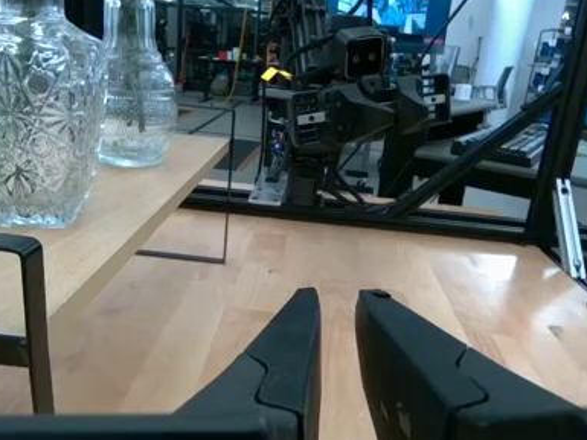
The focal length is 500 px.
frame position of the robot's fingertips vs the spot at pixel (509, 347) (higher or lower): higher
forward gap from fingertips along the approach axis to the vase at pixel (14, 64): 13 cm
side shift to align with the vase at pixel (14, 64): left: 13 cm
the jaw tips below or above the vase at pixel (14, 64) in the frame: below
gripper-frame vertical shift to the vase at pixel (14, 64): up: 4 cm
